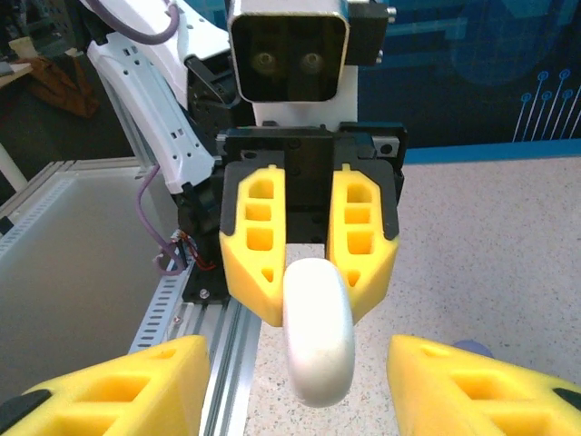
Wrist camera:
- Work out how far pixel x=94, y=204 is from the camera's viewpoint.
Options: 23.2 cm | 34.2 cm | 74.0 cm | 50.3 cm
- 74.0 cm
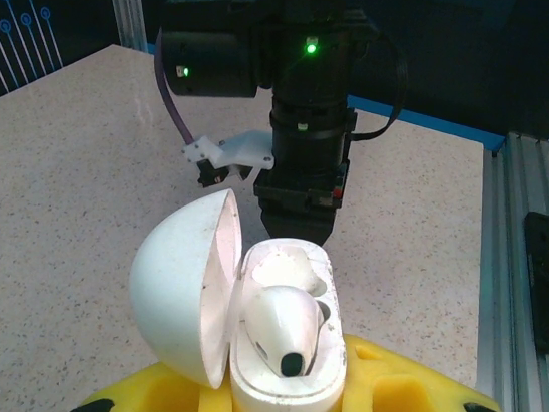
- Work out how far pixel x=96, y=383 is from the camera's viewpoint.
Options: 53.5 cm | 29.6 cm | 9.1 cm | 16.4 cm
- 29.6 cm
